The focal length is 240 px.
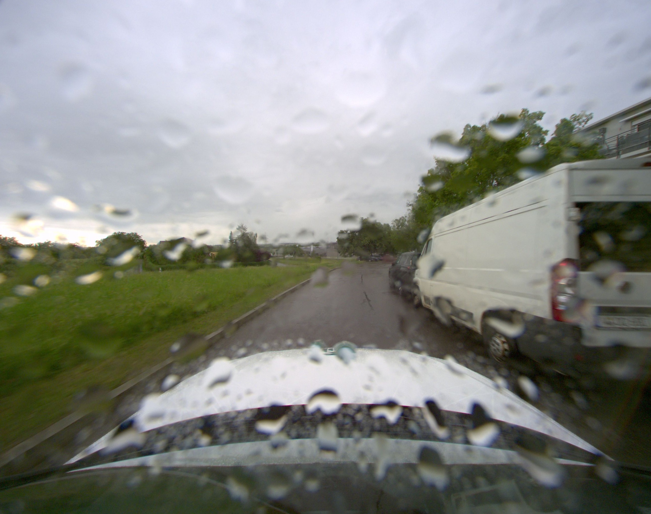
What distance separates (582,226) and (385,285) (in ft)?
34.5

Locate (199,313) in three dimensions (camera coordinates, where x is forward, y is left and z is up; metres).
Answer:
(6.03, 3.25, -1.43)

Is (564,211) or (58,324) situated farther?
(58,324)

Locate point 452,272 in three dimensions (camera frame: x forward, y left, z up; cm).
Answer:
(451, -227, -31)

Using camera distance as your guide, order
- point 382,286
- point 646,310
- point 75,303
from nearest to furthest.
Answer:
1. point 646,310
2. point 75,303
3. point 382,286

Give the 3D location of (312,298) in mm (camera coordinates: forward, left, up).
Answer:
(9096, 649, -1593)

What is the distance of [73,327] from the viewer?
416cm

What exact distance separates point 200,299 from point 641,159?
8575 millimetres

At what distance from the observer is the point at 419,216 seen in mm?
10977

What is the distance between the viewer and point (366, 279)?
625 inches

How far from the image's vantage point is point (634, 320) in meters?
2.32

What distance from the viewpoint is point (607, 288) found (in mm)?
2379

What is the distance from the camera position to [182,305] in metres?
5.58

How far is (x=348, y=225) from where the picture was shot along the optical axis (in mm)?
47570

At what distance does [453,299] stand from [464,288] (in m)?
0.48

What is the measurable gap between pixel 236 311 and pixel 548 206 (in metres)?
6.52

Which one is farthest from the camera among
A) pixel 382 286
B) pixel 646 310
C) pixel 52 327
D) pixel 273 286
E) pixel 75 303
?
pixel 382 286

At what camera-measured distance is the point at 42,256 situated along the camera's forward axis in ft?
239

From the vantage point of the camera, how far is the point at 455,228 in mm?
4542

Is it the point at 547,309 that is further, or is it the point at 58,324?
the point at 58,324

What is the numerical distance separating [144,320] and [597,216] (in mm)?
6682

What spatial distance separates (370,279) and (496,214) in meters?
12.4

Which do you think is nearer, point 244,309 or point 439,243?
point 439,243
